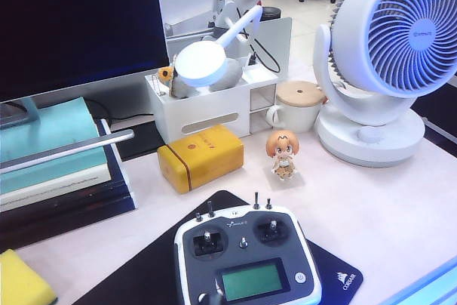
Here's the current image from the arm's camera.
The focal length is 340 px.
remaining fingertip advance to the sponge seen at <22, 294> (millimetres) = 222
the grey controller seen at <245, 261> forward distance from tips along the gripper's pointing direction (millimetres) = 253
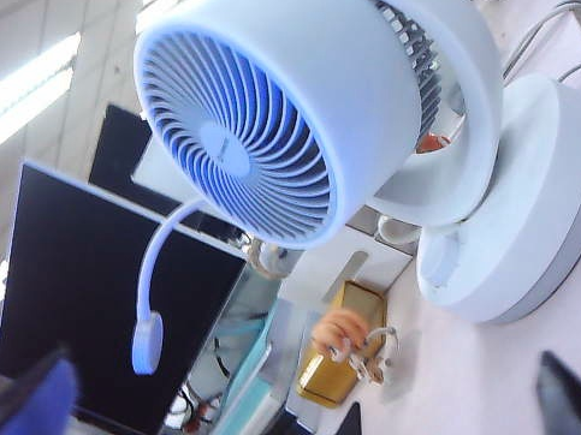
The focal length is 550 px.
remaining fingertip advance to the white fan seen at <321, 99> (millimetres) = 225
